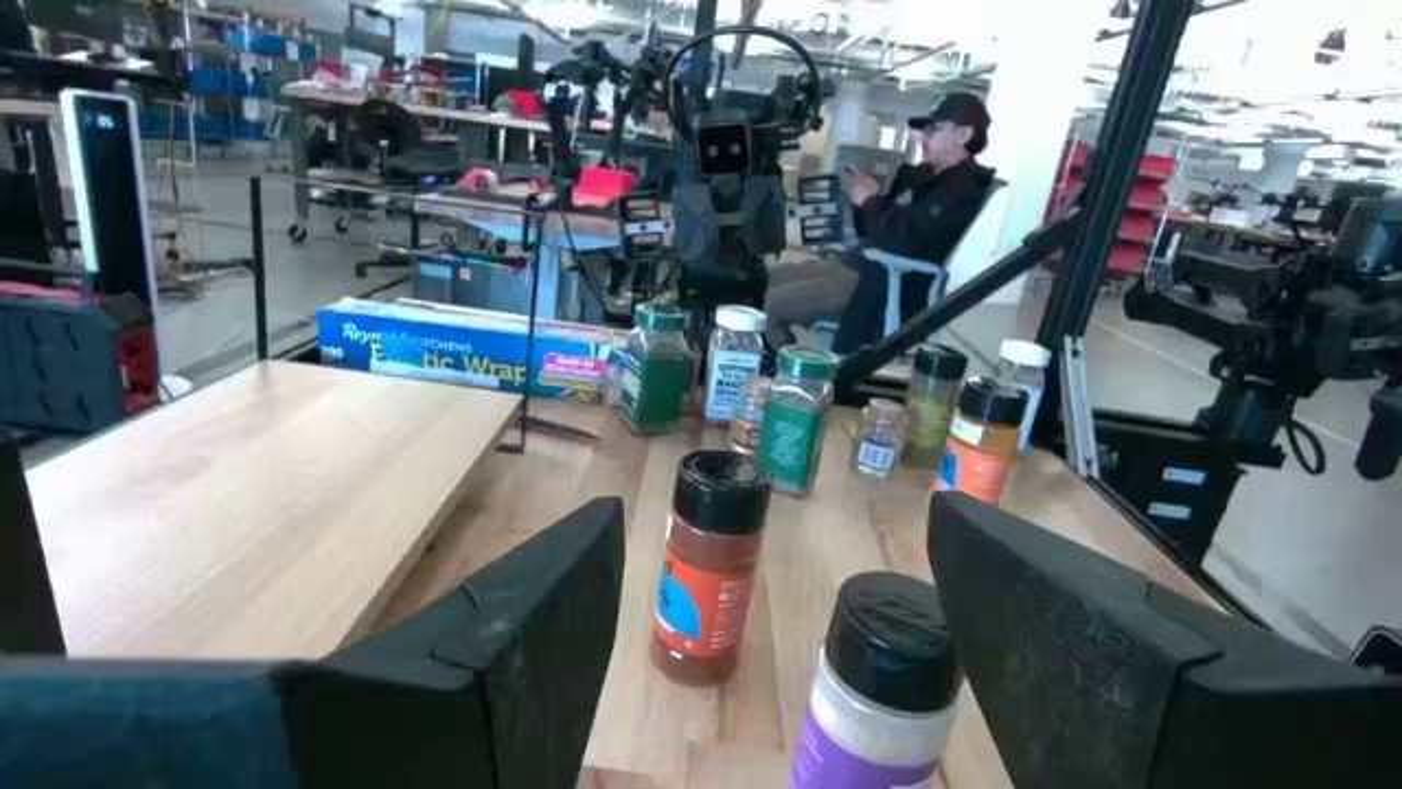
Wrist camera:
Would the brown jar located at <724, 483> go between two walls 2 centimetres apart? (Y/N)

N

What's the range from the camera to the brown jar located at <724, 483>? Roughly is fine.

approximately 31 centimetres

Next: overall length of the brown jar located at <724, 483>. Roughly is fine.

approximately 11 centimetres

